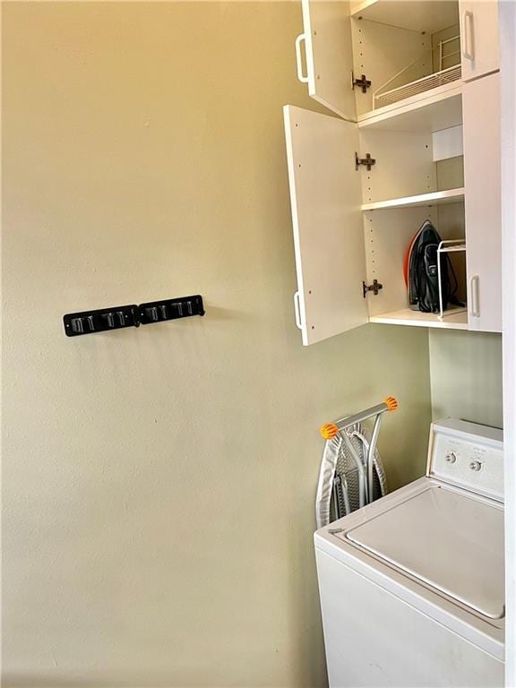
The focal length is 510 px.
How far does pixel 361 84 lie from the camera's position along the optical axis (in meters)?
1.57

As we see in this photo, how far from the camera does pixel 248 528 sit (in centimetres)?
161

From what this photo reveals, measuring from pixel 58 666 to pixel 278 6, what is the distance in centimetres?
193

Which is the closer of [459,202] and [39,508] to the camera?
[39,508]

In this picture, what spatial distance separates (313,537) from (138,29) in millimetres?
1628

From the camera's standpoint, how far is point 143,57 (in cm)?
130

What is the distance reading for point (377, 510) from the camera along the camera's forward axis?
1673 millimetres

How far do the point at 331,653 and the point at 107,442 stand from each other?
40.4 inches

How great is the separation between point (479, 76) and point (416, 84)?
11.5 inches

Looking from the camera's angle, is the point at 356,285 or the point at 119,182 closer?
the point at 119,182

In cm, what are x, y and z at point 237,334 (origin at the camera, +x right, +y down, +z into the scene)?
(-6, -3, 154)

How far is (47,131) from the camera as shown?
46.6 inches

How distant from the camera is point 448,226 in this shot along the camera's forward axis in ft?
6.22

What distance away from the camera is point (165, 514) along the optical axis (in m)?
1.43

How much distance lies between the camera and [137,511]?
1.38 metres

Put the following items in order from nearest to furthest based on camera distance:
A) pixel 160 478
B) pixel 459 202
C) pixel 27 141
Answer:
pixel 27 141 → pixel 160 478 → pixel 459 202

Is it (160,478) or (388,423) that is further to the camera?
(388,423)

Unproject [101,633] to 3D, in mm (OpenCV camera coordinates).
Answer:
(-416, 770, 1348)

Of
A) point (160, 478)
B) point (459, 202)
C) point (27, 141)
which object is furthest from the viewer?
point (459, 202)

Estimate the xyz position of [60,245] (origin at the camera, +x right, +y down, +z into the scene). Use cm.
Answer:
(-47, -24, 122)

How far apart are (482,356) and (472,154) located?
2.79ft

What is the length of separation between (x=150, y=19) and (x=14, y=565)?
1400 mm

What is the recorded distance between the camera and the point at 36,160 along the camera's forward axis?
1174mm
